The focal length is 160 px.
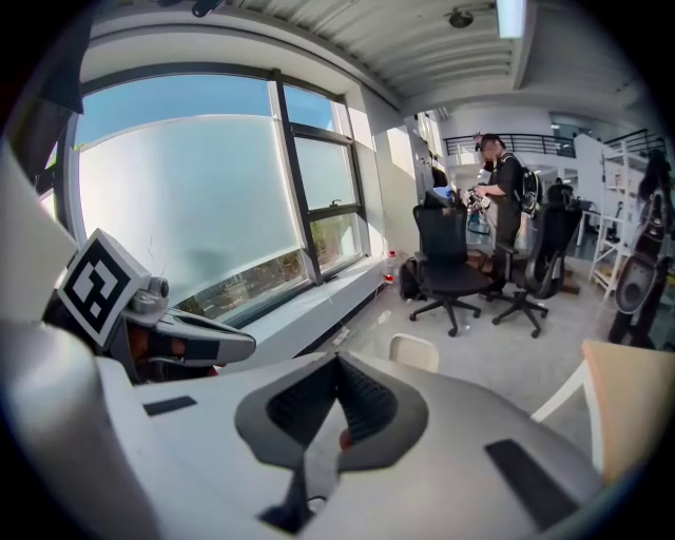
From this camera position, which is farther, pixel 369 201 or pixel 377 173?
pixel 369 201

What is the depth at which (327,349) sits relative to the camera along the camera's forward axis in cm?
124.1

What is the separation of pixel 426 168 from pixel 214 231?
2205mm

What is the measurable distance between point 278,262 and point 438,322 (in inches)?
59.29

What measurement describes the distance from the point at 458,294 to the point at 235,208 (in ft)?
5.58

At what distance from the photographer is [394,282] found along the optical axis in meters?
1.72

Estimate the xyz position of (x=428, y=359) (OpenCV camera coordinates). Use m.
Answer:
(0.305, 0.294, 0.455)

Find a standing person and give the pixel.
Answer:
(504, 194)

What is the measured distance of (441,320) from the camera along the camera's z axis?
1.26m

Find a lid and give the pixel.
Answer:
(413, 352)

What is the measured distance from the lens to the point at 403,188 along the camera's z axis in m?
1.45

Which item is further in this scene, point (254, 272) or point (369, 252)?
point (369, 252)

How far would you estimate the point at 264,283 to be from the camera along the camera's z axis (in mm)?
1276

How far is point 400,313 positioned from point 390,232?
907 mm

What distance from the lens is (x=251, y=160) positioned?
97.6cm

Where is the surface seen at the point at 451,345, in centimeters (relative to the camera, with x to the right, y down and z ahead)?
(86.2, 55.7, 99.5)

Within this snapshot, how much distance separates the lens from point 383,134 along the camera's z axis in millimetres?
1322

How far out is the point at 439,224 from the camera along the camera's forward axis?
1236mm

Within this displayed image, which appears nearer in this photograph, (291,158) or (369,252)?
(291,158)
